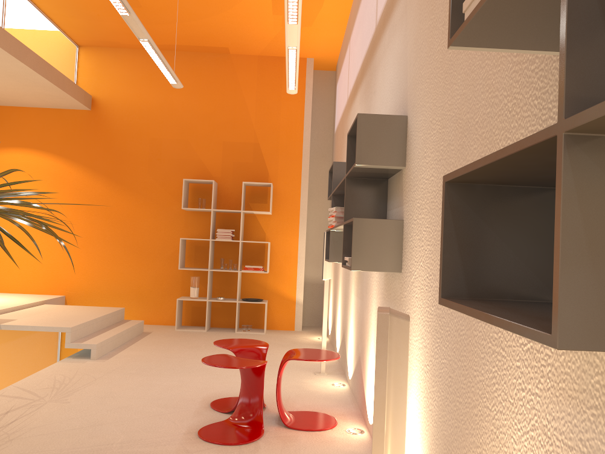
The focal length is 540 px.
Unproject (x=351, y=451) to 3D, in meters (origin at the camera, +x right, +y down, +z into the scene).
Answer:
(0.28, 1.29, 3.08)

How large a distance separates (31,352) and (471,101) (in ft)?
21.3

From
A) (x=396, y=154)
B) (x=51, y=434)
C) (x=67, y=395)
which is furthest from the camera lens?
(x=67, y=395)

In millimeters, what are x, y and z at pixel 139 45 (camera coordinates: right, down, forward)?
(-2251, -2510, 7410)

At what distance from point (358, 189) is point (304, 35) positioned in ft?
14.1

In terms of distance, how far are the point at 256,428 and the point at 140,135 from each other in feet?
17.3

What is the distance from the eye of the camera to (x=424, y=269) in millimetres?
2213

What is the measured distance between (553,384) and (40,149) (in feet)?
25.3

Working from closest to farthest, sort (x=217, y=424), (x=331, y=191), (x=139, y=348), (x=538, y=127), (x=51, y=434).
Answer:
(x=538, y=127) < (x=51, y=434) < (x=217, y=424) < (x=331, y=191) < (x=139, y=348)

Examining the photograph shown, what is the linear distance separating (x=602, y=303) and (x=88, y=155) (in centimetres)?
770

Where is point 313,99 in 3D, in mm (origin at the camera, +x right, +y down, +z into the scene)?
(159, -1917, 8079)

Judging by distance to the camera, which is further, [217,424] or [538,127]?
[217,424]

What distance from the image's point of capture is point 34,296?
7.17 metres

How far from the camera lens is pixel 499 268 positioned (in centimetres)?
109

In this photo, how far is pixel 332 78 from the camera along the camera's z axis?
8103 mm

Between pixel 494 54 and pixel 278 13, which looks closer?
pixel 494 54

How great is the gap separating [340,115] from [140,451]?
489cm

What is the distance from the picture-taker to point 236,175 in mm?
7510

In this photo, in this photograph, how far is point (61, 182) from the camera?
745 centimetres

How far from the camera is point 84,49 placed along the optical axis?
24.7ft

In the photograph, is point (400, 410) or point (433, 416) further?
point (433, 416)

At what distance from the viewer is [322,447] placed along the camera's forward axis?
313 centimetres

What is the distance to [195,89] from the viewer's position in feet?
24.7
